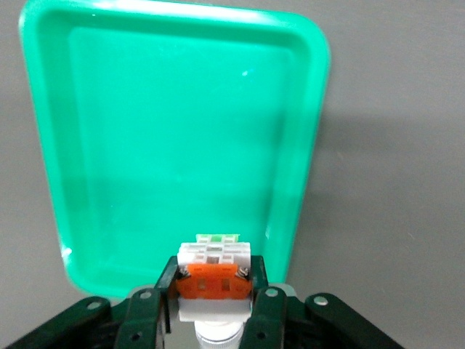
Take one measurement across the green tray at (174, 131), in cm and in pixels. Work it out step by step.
True size ≈ 26.9 cm
Edge pixels: (42, 149), (312, 149)
Apparent size = 312 − 42 = 270 px
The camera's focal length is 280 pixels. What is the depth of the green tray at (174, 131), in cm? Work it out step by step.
Depth = focal length × true size ÷ apparent size = 280 × 26.9 ÷ 270 = 27.9 cm
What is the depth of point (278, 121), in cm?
27.9
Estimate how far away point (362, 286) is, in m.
0.35
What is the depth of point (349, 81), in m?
0.26
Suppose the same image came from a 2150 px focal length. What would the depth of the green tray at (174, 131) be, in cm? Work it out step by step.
Depth = focal length × true size ÷ apparent size = 2150 × 26.9 ÷ 270 = 214.2 cm
